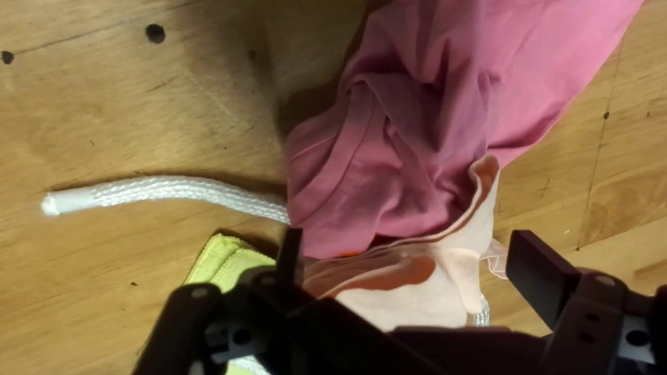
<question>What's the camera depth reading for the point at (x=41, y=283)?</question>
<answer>26.2 centimeters</answer>
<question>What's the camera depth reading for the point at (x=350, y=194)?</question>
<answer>19.8 centimeters</answer>
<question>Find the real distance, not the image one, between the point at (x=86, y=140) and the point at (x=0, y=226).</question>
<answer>8.1 centimeters</answer>
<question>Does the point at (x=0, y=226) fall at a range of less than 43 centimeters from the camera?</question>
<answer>Yep</answer>
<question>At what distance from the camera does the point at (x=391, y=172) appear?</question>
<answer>19.7 centimeters</answer>
